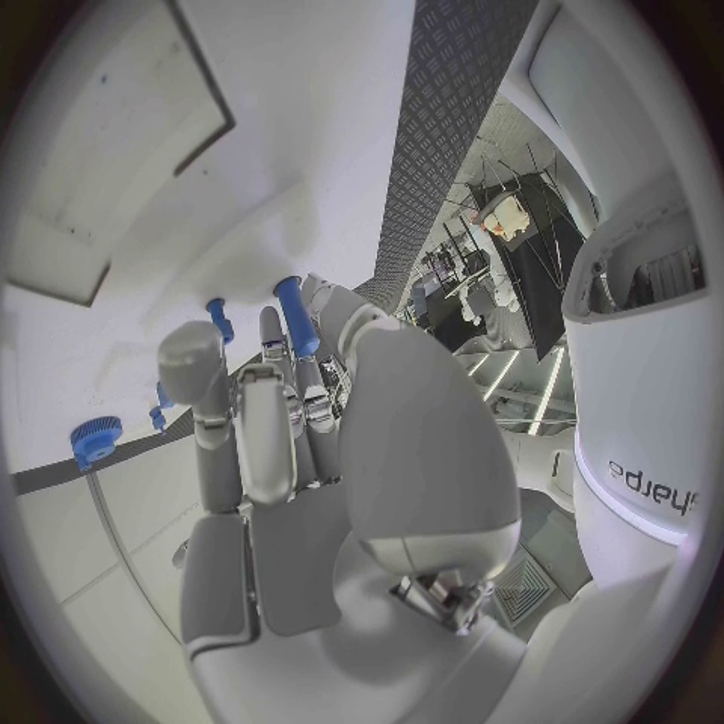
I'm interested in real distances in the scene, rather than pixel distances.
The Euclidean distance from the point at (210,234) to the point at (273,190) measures 3.0 cm.
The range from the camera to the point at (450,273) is 193.4 cm.
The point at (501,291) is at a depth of 189.2 cm.
